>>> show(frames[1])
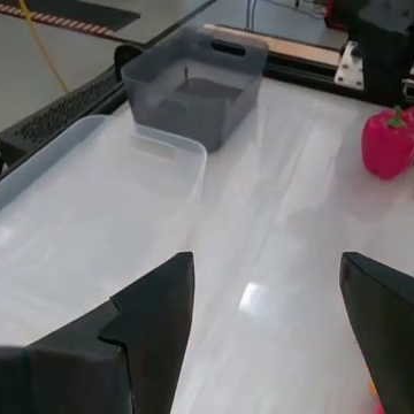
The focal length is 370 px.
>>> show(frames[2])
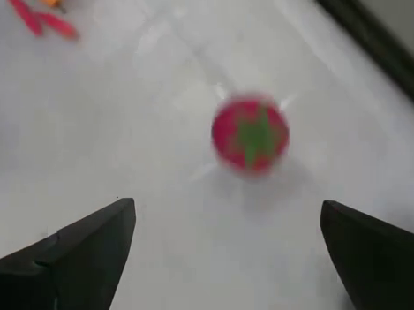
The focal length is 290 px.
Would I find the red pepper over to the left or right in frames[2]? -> Left
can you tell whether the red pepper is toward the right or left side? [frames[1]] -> Right
